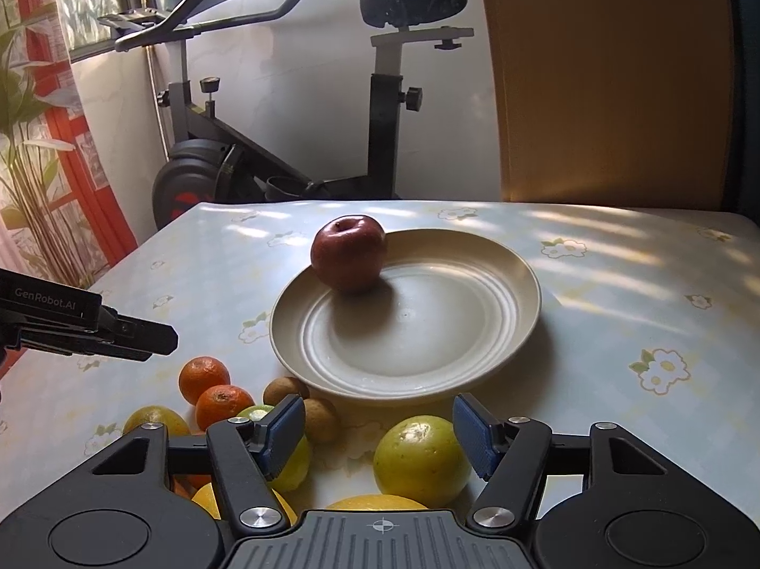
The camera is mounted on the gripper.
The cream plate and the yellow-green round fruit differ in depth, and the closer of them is the yellow-green round fruit.
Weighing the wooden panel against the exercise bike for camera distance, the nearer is the wooden panel.
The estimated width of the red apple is 6.0cm.
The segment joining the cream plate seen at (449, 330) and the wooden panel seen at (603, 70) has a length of 35.5cm.
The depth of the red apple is 30.0cm.
